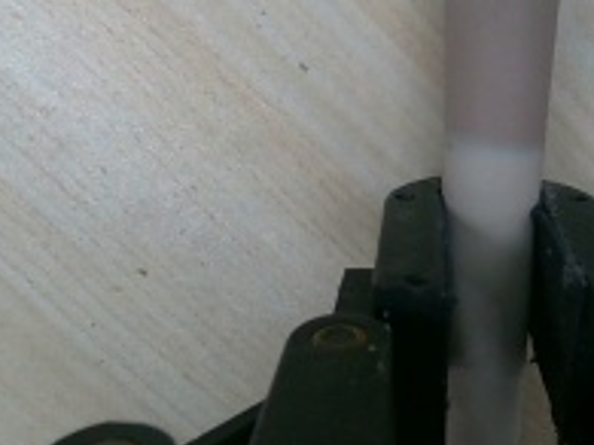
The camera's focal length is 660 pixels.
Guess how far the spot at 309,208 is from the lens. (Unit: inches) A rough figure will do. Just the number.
4

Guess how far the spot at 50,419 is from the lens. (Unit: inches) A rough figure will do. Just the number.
5

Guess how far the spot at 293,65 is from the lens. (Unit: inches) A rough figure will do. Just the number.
4

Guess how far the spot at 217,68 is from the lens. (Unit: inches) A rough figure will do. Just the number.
4

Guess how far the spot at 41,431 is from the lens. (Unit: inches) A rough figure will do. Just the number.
5

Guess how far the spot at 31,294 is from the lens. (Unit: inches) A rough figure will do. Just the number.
5

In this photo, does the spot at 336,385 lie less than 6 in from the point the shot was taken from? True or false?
True.

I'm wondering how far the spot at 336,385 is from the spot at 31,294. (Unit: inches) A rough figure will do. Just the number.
3

